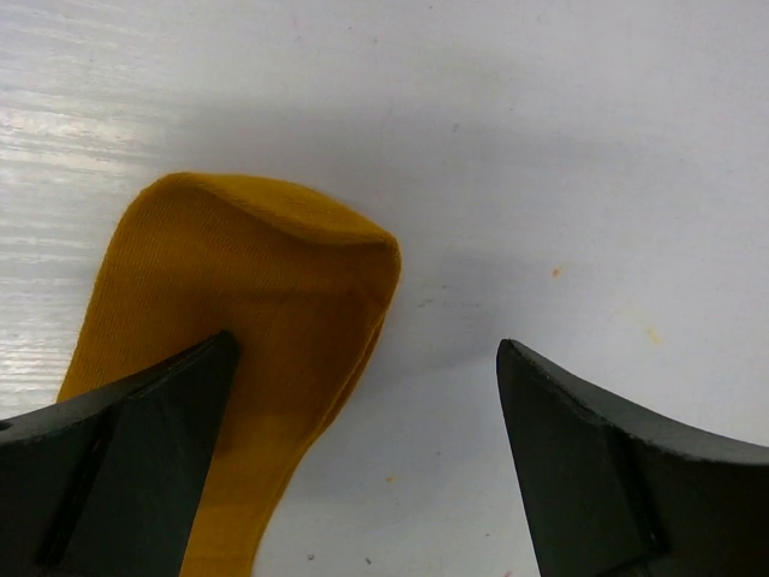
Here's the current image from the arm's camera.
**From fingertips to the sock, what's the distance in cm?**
4.2

